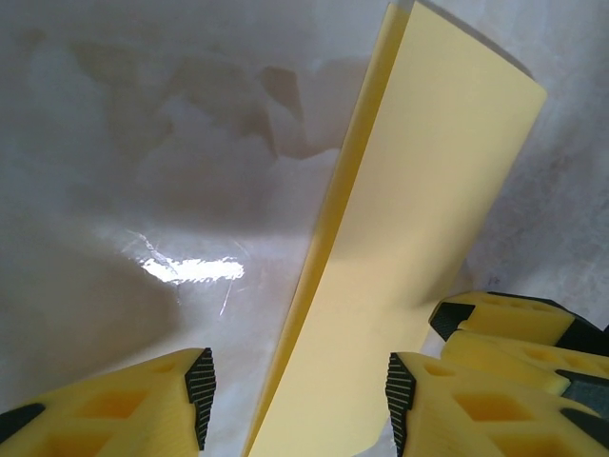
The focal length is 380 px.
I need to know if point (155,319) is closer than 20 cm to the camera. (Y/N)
Y.
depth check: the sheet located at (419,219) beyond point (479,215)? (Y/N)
N.
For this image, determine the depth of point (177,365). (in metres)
It's roughly 0.081 m from the lens.
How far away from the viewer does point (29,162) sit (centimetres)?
6.6 cm.
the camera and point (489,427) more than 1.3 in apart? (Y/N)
Y.
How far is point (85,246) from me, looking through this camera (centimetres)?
I'd estimate 7.7 cm.
